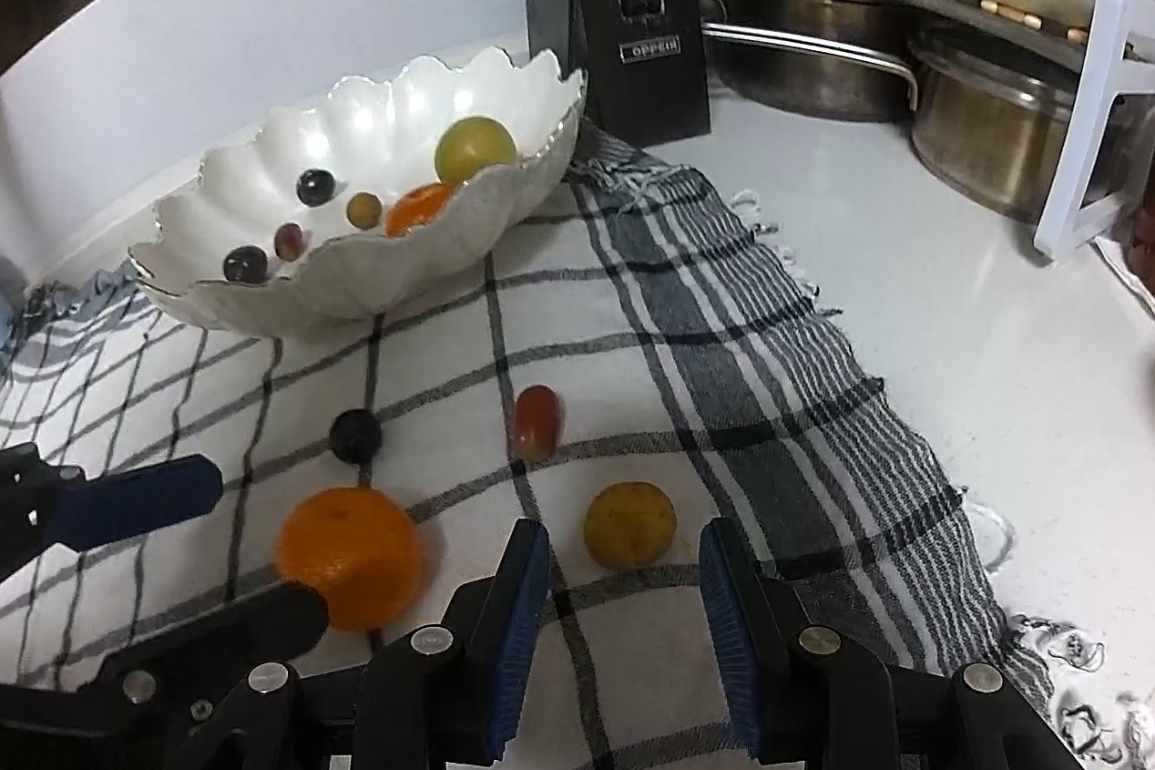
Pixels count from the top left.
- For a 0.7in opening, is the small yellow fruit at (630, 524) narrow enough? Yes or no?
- no
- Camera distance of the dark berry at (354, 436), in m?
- about 0.195m
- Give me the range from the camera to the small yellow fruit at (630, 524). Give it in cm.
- about 15.5cm
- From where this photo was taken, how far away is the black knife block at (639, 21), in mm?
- about 298mm
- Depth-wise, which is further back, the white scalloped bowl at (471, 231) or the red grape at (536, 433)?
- the white scalloped bowl
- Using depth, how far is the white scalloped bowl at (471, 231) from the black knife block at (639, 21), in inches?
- about 7.7in
